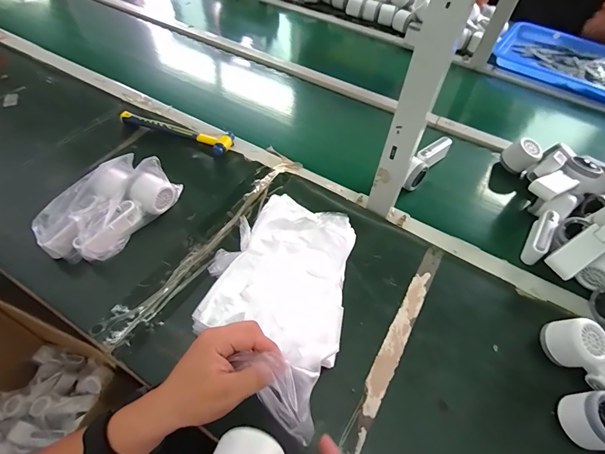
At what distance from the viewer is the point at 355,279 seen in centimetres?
52.9

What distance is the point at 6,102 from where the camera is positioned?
0.752 m

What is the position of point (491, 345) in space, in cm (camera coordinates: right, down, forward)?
(26.1, 16.3, 47.8)

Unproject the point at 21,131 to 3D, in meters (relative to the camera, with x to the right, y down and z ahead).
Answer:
(-0.578, -0.196, 0.714)

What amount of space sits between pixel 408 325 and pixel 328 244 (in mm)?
161

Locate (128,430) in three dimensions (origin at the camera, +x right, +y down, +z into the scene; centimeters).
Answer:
(-15.4, 17.9, 30.6)

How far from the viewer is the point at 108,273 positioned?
522mm

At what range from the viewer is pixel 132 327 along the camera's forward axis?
466mm

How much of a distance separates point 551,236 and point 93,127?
0.883 m

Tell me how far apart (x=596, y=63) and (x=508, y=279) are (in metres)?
0.885

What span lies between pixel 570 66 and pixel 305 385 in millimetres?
1193

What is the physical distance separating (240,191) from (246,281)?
22.7cm

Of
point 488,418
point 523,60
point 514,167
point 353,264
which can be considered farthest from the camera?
point 523,60

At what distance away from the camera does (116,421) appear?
0.311 m

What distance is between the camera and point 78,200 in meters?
0.527

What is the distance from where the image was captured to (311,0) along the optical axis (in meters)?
1.196

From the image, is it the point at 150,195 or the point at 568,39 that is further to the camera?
the point at 568,39

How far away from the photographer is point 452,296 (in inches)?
20.50

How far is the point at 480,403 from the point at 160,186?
0.553 metres

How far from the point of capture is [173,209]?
60.3 centimetres

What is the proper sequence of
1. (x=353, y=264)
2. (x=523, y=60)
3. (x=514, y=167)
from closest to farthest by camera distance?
(x=353, y=264) → (x=514, y=167) → (x=523, y=60)

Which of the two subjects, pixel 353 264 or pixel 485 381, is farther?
pixel 353 264

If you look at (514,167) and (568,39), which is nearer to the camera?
(514,167)
